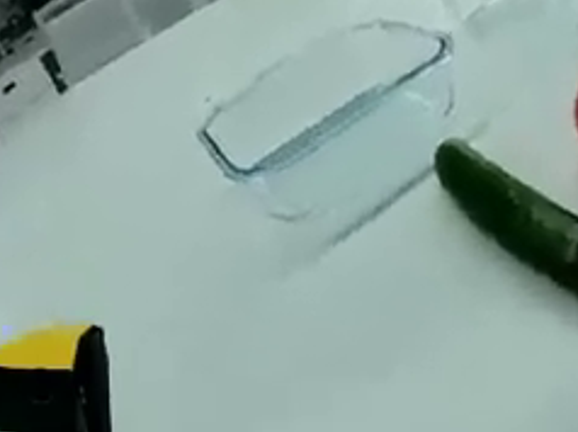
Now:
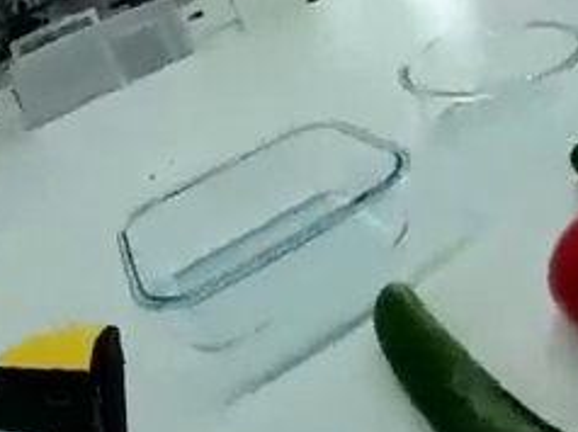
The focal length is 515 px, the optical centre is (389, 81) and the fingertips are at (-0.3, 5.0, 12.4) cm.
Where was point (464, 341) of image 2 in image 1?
[513, 172]
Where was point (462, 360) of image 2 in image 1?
[515, 185]
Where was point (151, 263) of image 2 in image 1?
[232, 149]
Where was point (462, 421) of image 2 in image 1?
[519, 228]
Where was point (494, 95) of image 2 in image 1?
out of view
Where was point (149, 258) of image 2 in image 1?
[229, 145]
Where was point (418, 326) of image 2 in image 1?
[475, 166]
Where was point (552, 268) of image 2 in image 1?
[577, 111]
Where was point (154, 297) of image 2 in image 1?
[239, 169]
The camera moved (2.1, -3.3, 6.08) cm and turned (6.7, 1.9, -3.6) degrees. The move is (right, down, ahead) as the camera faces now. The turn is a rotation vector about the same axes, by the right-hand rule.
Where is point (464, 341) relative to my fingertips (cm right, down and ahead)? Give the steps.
Match in image 1: (513, 172)
Lens distortion: too large to triangulate
Depth ≈ 24.2 cm
Right of the camera ≈ 3.9 cm
Down from the camera ≈ 13.5 cm
Offset = (right, down, depth) − fingertips = (3.9, 13.5, 24.2) − (-0.3, 5.0, 12.4) = (4.2, 8.5, 11.8) cm
Between the fingers? no
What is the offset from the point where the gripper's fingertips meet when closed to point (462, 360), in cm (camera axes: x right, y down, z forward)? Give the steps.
Match in image 1: (515, 185)
Lens distortion: too large to triangulate
Depth ≈ 19.8 cm
Right of the camera ≈ 3.2 cm
Down from the camera ≈ 12.1 cm
Offset = (right, down, depth) − fingertips = (3.2, 12.1, 19.8) − (-0.3, 5.0, 12.4) = (3.5, 7.1, 7.4) cm
Between the fingers? no
